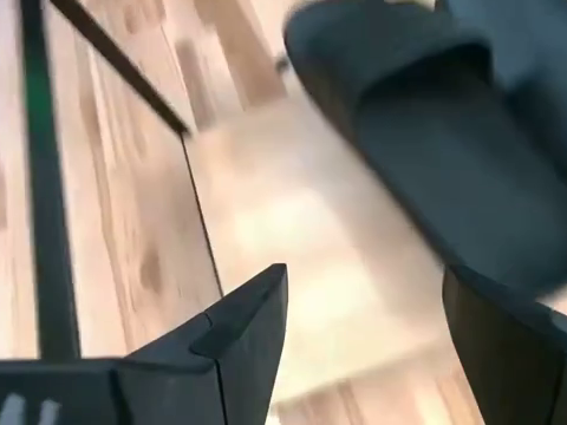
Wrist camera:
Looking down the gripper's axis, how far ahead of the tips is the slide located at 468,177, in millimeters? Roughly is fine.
Approx. 118 mm

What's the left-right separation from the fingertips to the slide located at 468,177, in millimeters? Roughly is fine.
Right by 66 mm

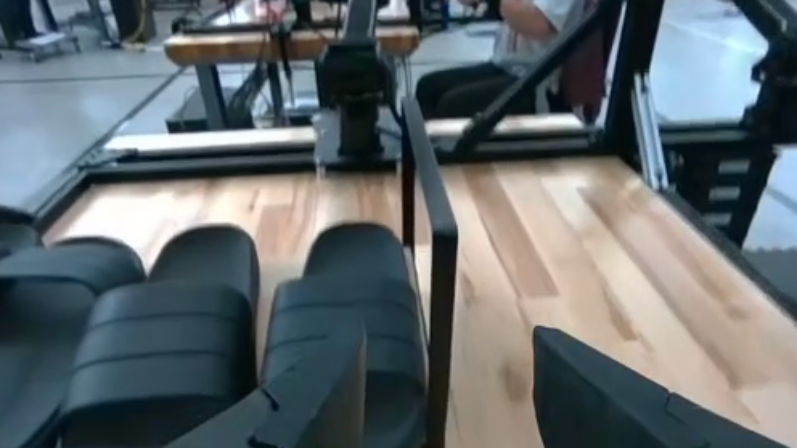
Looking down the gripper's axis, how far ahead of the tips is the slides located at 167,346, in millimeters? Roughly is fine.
Approx. 156 mm

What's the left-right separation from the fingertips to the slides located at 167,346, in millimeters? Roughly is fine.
Left by 144 mm

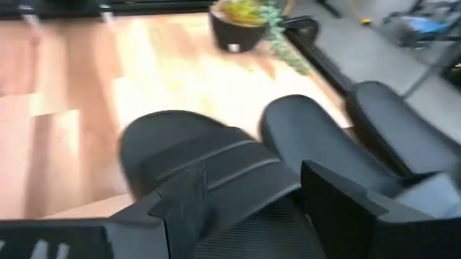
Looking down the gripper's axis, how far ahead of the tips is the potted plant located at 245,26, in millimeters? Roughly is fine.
Approx. 288 mm

